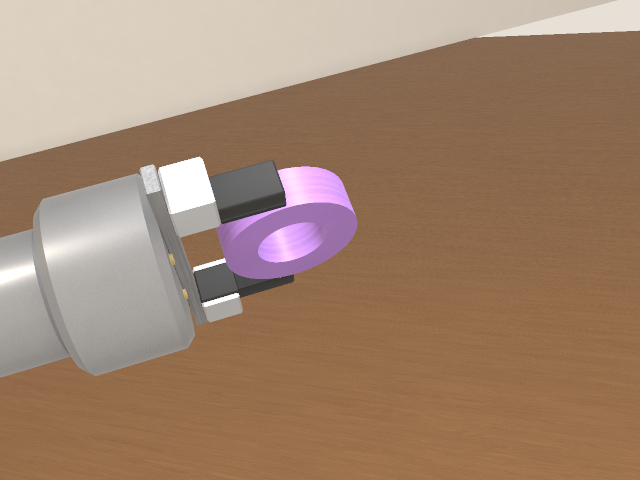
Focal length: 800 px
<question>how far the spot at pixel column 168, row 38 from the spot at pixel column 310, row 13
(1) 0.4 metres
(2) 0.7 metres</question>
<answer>2</answer>
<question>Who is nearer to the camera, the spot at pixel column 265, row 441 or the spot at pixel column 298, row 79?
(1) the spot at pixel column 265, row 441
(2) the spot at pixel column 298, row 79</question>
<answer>1</answer>
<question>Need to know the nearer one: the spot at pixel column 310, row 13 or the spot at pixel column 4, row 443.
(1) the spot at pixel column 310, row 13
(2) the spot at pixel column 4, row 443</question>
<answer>2</answer>
